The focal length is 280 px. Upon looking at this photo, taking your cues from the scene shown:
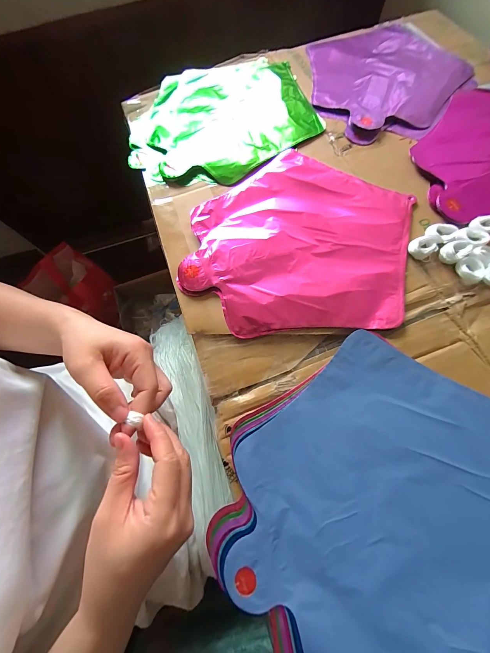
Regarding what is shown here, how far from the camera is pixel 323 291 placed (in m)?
0.280

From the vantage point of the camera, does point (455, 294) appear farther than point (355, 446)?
Yes

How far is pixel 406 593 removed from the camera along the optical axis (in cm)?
22.5

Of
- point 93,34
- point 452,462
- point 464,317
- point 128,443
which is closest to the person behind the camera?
point 128,443

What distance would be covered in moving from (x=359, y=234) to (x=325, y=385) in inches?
6.54

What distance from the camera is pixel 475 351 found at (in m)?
0.263

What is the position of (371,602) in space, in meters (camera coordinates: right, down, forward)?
(0.087, 0.186, 0.225)

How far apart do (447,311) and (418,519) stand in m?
0.175

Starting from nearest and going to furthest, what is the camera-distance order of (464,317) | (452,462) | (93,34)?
(452,462) → (464,317) → (93,34)

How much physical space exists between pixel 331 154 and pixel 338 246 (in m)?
0.142

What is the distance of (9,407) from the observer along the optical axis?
24.1cm

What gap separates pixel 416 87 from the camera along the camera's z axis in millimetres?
364

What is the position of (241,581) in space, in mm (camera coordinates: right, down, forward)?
(-4, 181, 232)

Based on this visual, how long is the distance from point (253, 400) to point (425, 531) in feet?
0.505

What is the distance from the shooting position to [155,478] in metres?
0.203

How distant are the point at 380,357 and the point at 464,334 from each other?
84 mm

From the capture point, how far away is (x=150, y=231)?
3.955 ft

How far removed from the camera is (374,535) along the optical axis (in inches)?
9.22

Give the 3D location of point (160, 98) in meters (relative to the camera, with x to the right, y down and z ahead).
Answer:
(-0.138, -0.372, 0.395)

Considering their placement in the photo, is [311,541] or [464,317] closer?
[311,541]

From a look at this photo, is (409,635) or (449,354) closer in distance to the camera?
(409,635)

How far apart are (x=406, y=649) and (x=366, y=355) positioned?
190 millimetres

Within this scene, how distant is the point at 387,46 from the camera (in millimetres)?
401
